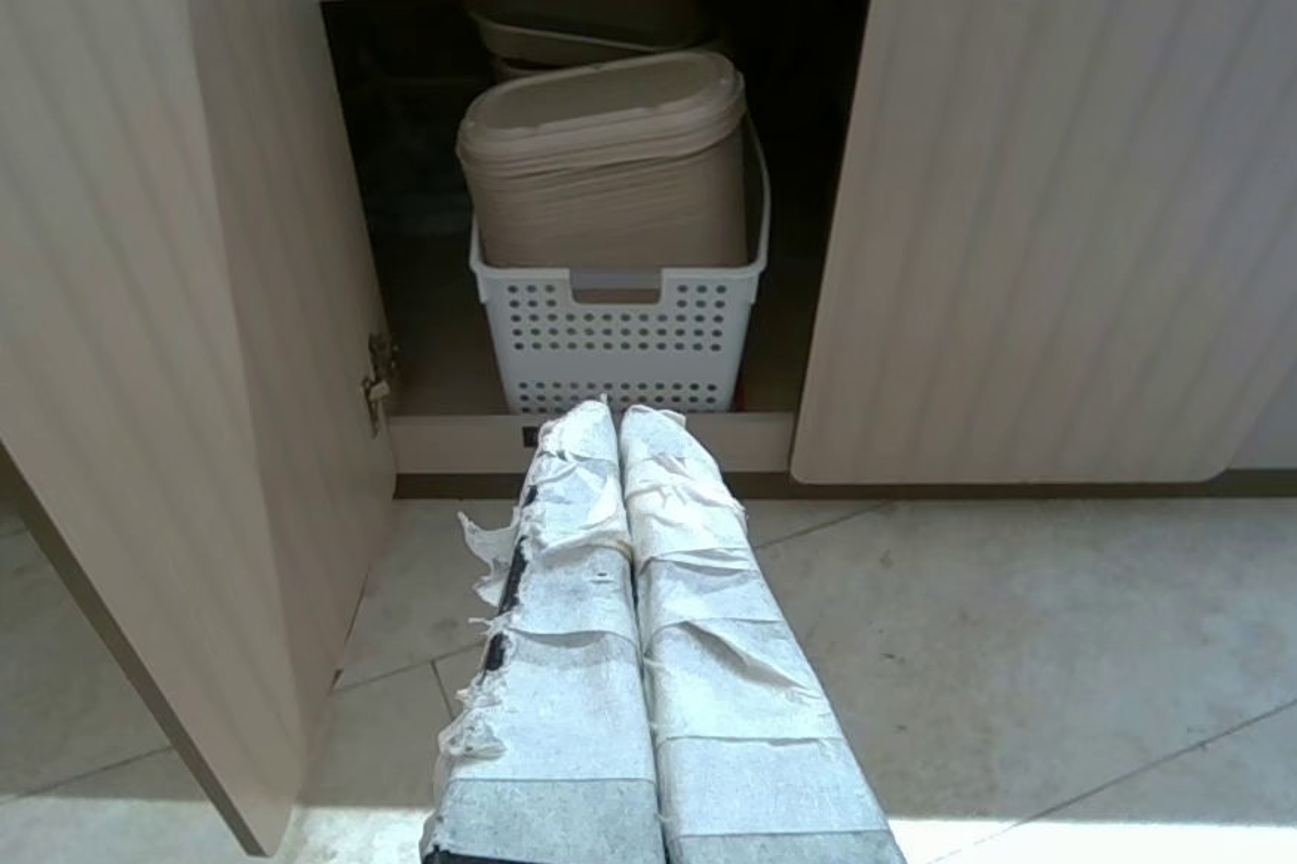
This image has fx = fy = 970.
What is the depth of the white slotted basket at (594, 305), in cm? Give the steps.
Actual size ≈ 25.1 cm
Edges: (492, 333), (764, 261)
Size in pixels = sqrt((764 - 492)^2 + (333 - 261)^2) = 281 px
Distance = focal length * actual size / size in pixels = 970 * 25.1 / 281 = 86.6 cm
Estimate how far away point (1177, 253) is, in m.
0.744
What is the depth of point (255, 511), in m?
0.659
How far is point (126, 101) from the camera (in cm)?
48.6
